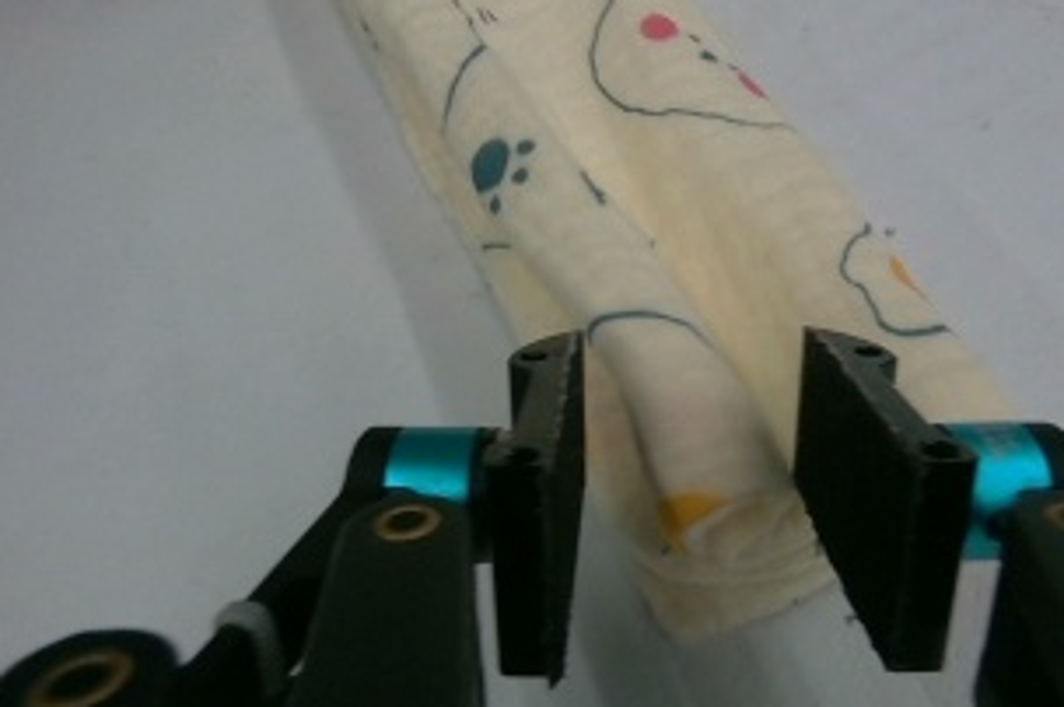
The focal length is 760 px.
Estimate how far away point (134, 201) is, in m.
0.187
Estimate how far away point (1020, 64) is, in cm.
16.5
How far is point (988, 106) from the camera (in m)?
0.160
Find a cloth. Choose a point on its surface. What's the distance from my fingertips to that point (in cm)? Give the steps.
Where the fingertips would meet: pixel (675, 411), depth ≈ 11.2 cm
Cloth: pixel (568, 82), depth ≈ 17.3 cm
Ahead = object depth − fingertip depth = 17.3 − 11.2 = 6.1 cm
Right of the fingertips ≈ -1.9 cm
Down from the fingertips ≈ -7.1 cm
Total distance = √(ahead² + right² + down²) = √(6.1² + (-1.9)² + (-7.1)²) = 9.6 cm
